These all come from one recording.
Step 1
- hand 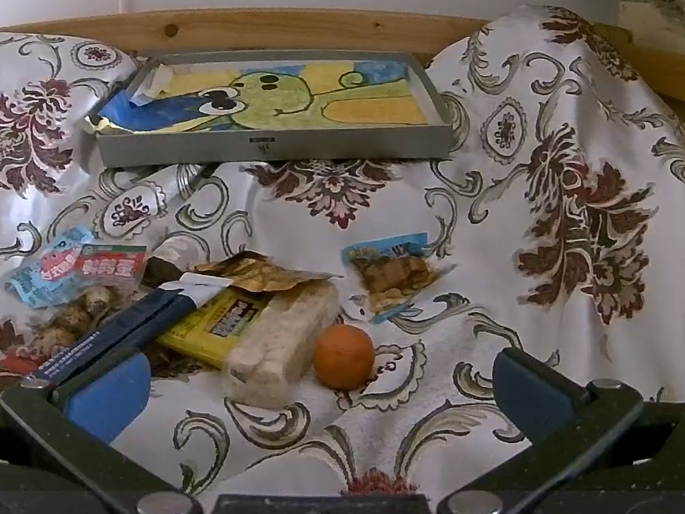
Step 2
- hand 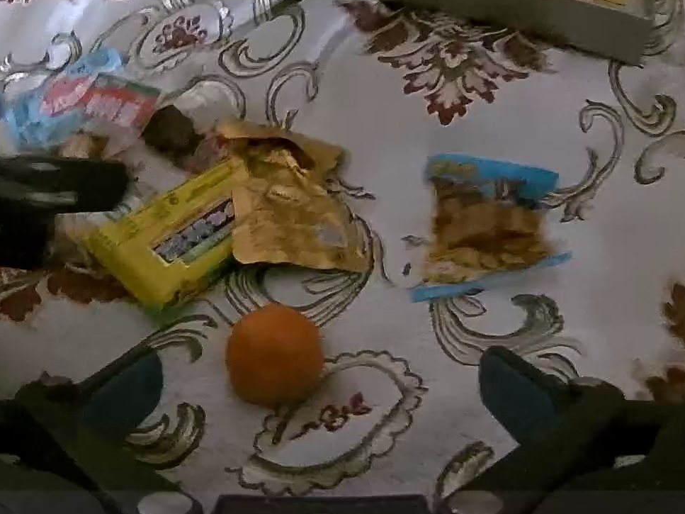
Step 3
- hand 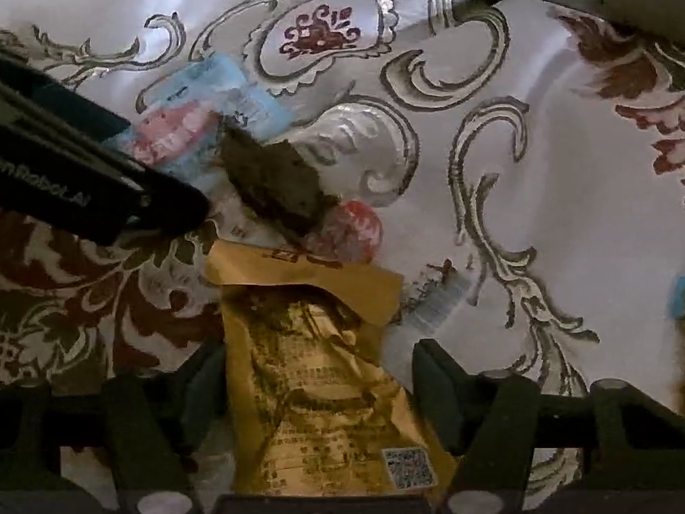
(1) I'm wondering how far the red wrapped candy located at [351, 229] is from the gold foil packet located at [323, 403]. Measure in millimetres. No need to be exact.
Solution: 79 mm
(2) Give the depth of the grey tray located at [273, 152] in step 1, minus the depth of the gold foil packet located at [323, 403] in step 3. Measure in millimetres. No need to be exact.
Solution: 373 mm
